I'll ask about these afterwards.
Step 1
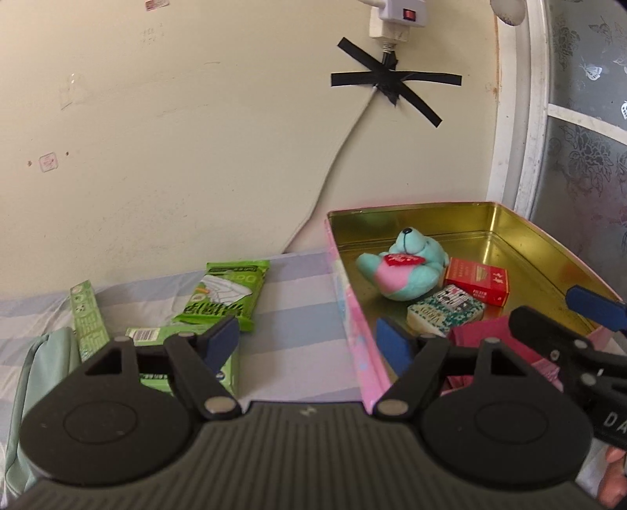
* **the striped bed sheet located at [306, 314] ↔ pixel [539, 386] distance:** 27.7 centimetres.
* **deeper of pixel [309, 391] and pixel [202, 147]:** Pixel [202, 147].
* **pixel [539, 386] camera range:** 5.4 centimetres.
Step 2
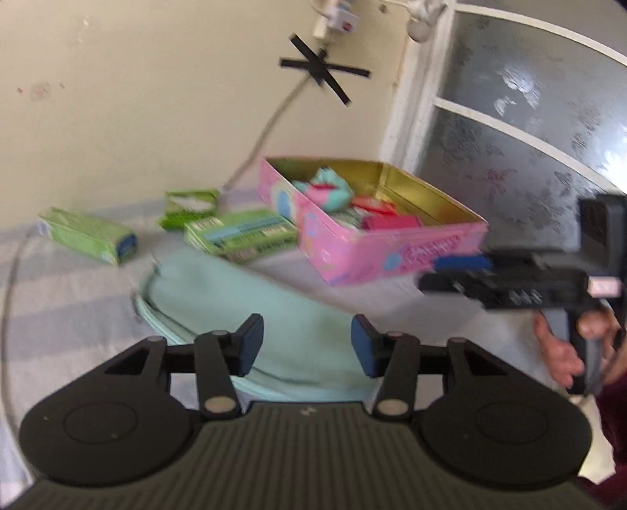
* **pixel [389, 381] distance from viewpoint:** 7.0 centimetres.
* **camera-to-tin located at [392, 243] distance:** 33.7 centimetres.
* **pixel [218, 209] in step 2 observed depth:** 45.2 centimetres.
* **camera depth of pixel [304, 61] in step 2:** 47.4 centimetres.
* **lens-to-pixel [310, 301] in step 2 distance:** 26.4 centimetres.
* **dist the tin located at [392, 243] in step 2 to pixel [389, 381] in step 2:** 28.3 centimetres.
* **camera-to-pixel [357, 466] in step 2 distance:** 4.3 centimetres.
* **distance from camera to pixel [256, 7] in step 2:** 36.4 centimetres.
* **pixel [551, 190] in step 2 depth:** 43.3 centimetres.
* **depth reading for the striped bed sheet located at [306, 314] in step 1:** 32.2 centimetres.
